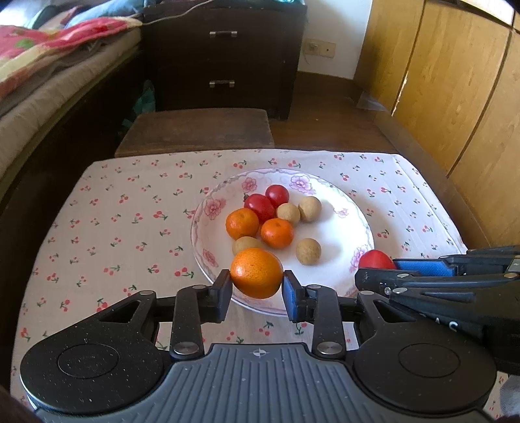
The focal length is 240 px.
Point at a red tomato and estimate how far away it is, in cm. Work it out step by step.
Location: (277, 194)
Opposite edges: (270, 185), (284, 203)
Apparent size = sqrt((284 - 270)^2 + (203 - 185)^2) = 23 px
Actual size ≈ 2.6 cm
Distance = focal length * actual size / apparent size = 240 * 2.6 / 23 = 27.1 cm
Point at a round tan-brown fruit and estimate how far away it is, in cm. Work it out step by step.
Location: (307, 249)
Opposite edges: (308, 238), (308, 265)
Apparent size = 265 - 238 = 27 px
Actual size ≈ 2.6 cm
Distance = focal length * actual size / apparent size = 240 * 2.6 / 27 = 23.1 cm
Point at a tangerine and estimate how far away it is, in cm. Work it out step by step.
Location: (257, 270)
Opposite edges: (248, 295), (264, 250)
Apparent size = sqrt((264 - 248)^2 + (295 - 250)^2) = 48 px
Actual size ≈ 2.9 cm
Distance = focal length * actual size / apparent size = 240 * 2.9 / 48 = 14.5 cm
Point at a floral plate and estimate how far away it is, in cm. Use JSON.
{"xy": [342, 229], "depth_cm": 26.7}
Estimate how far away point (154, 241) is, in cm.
25.3
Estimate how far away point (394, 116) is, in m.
0.884
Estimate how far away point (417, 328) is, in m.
0.061
